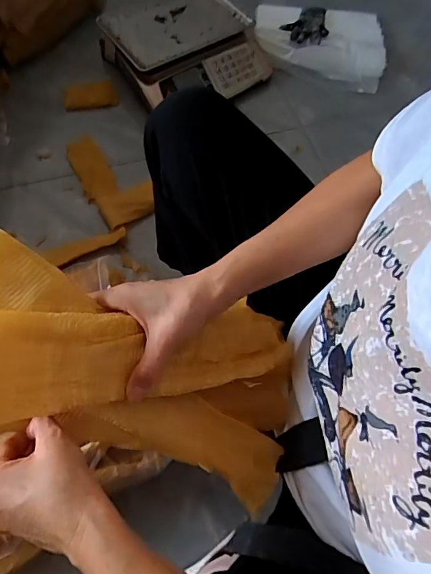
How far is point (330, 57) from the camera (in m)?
1.075
